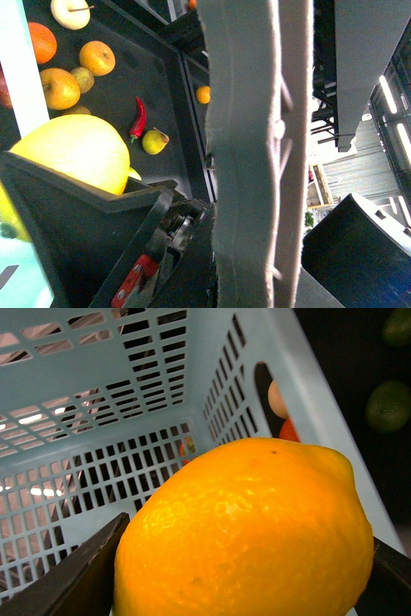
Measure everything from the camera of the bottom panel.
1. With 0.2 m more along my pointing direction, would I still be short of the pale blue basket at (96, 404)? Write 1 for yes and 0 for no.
0
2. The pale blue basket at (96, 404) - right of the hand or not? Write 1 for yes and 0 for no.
0
